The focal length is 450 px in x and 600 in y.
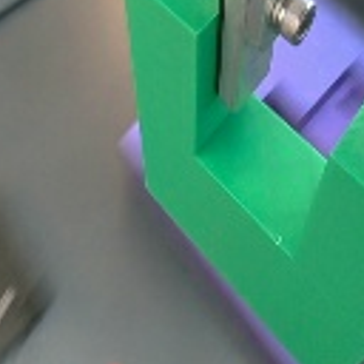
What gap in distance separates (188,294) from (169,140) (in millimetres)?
255

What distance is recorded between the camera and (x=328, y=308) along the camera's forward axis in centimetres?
14.2

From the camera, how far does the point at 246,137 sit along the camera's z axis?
0.16 meters

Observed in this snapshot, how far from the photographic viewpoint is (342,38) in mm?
440

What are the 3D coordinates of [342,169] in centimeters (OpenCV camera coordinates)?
(3.6, -0.2, 10.1)

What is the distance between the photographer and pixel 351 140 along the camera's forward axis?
10.2 cm

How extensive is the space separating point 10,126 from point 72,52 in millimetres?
95

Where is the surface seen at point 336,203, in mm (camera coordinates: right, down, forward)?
(38, 4, 109)

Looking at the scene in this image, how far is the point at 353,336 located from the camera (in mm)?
142

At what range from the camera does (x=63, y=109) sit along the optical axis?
47.4 cm

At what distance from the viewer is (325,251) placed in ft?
0.41

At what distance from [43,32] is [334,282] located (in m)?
0.46

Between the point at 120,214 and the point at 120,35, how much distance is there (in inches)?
6.84

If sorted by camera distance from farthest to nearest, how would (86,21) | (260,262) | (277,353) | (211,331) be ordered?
1. (86,21)
2. (211,331)
3. (277,353)
4. (260,262)

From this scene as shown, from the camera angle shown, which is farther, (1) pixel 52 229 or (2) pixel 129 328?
(1) pixel 52 229

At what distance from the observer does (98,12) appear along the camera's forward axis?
0.53 meters

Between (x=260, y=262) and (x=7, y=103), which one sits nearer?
(x=260, y=262)
